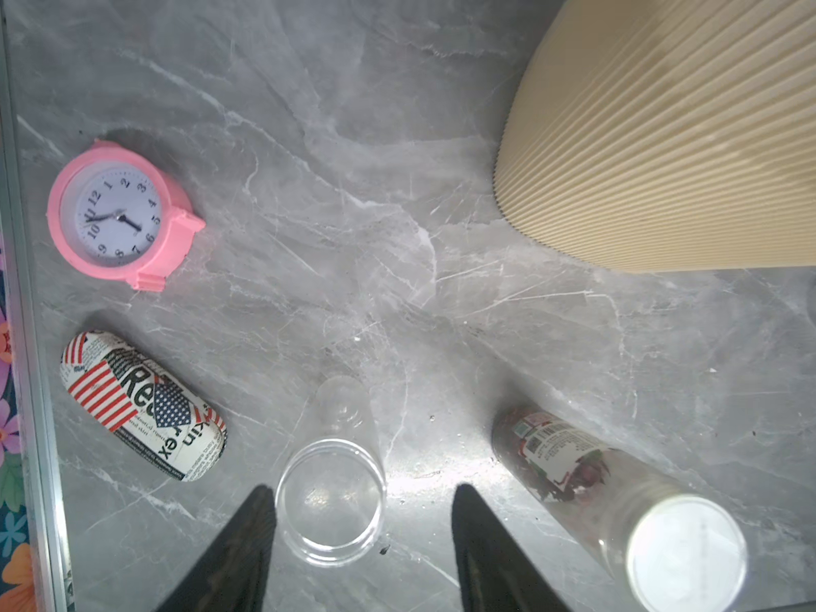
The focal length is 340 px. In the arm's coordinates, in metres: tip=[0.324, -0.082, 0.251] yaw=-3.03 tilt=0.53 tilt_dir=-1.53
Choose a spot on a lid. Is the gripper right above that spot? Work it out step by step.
Lid: at (687, 546)
Going straight down, the gripper lands at: (360, 378)
Gap right in the picture ≈ 0.163 m
Gap up in the picture ≈ -0.058 m
Picture right, in the arm's axes = (cos(yaw), sin(yaw)) = (cos(-3.03), sin(-3.03)) = (-0.994, -0.111)
Picture up, in the arm's axes = (-sin(yaw), cos(yaw)) = (0.111, -0.994)
Move = gap right × picture right + gap up × picture up = 0.163 × (-0.994, -0.111) + (-0.058) × (0.111, -0.994) = (-0.168, 0.040) m
New position = tip + move = (0.324, -0.082) + (-0.168, 0.040) = (0.156, -0.042) m
Length of the move = √((-0.168)² + 0.040²) = 0.173 m
Lined up (within 0.02 m)? 0.173 ≥ 0.02, so no
